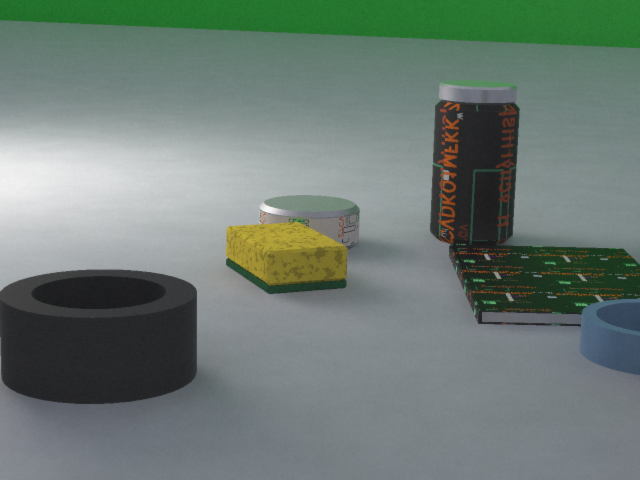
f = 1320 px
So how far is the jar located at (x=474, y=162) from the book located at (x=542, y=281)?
17.1 cm
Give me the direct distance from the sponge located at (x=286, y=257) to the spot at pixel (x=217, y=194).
40.6 cm
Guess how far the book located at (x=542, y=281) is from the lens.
96.9 cm
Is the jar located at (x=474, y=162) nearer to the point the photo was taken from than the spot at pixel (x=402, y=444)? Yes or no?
No
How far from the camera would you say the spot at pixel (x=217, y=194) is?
134.3 cm
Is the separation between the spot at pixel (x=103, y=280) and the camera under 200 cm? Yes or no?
Yes
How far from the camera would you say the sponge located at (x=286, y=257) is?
94.9 cm
